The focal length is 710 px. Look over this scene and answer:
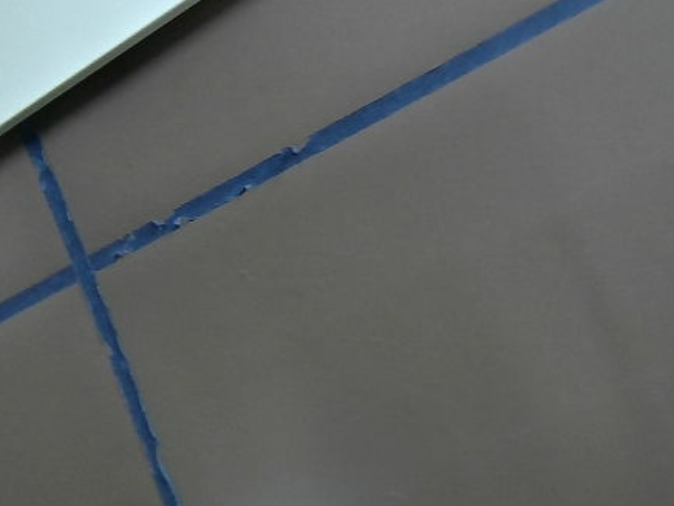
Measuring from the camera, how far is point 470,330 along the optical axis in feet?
1.07

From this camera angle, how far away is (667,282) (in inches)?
11.98

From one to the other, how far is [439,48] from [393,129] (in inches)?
1.70

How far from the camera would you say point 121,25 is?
37.3 centimetres

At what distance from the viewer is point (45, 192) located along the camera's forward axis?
38.5cm

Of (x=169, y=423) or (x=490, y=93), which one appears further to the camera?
(x=169, y=423)

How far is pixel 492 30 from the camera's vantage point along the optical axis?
1.069ft

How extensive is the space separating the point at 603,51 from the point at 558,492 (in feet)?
0.64

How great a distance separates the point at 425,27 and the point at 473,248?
107 millimetres

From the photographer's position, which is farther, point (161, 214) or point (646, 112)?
point (161, 214)

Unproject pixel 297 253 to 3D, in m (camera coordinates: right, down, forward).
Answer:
(-0.019, 0.000, 0.348)

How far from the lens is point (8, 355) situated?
38.8 cm

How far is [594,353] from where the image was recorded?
31.1 cm

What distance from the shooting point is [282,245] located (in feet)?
1.15

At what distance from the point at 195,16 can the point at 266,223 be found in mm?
114

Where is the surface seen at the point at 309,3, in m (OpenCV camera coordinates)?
(-0.013, -0.123, 0.349)

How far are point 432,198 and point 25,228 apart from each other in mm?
220

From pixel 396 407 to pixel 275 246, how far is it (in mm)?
96

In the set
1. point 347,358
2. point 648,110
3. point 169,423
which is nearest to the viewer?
point 648,110

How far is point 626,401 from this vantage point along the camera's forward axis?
0.31 meters

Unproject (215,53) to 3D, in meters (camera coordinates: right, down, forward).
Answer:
(-0.062, -0.101, 0.361)

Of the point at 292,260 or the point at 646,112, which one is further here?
the point at 292,260

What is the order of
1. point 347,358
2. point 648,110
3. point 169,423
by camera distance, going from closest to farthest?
point 648,110, point 347,358, point 169,423
